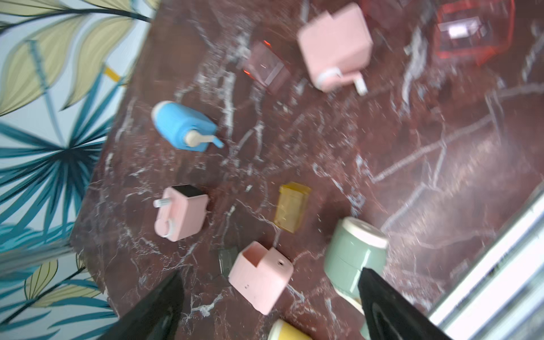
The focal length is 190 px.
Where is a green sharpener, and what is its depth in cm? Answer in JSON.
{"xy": [354, 255], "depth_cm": 20.4}
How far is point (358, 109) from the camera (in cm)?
28.0
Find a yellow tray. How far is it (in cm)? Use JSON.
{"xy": [290, 207], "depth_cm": 26.9}
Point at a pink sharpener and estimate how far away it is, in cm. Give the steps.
Position in the image: (260, 281)
Edges: (235, 260), (283, 290)
Size in the image = √((283 - 235)² + (290 - 260)²) = 57 px
Physical size ≈ 8.0 cm
Distance from the camera = focal length × physical size / size in the image = 190 × 8.0 / 57 = 26.7 cm
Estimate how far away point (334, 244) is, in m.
0.225
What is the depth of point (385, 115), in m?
0.267
